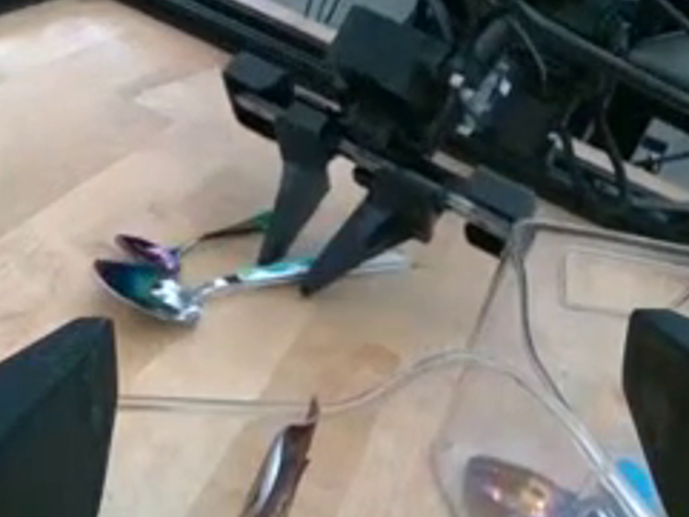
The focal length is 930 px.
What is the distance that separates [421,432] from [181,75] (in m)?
0.34

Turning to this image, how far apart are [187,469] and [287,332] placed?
0.11 m

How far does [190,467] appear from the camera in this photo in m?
0.35

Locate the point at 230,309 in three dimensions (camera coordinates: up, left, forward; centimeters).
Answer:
(-2.4, 5.5, 44.2)

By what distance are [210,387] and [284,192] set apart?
13.1cm

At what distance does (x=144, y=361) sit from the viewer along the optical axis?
38.8 centimetres

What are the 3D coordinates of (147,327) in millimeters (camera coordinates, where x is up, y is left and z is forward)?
(-30, 88, 407)

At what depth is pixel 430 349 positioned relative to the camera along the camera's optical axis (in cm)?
47.9

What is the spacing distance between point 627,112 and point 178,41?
45.5 cm

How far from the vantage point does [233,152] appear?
22.76 inches

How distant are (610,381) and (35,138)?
338 millimetres

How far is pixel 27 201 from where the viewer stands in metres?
0.45

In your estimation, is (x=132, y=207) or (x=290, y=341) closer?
(x=290, y=341)

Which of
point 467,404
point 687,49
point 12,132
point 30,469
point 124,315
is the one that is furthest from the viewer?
point 687,49

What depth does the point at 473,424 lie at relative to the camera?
44.0 centimetres

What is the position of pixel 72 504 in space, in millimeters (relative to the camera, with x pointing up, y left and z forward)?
(-24, 27, 91)

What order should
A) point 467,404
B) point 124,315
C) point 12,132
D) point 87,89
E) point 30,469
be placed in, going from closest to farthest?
point 30,469 < point 124,315 < point 467,404 < point 12,132 < point 87,89

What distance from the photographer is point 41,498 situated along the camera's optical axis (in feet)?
0.27

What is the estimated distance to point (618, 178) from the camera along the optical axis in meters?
0.71

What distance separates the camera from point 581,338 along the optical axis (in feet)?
1.69

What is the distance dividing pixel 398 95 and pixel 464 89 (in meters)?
0.05

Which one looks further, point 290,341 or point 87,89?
point 87,89

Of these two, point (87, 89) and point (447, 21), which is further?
point (87, 89)
